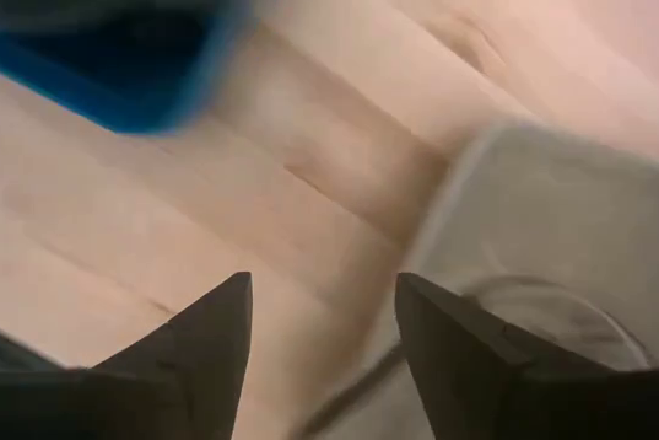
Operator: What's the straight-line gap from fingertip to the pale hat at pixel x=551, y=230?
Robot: about 6.2 in
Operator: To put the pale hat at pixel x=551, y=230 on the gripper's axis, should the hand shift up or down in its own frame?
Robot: down
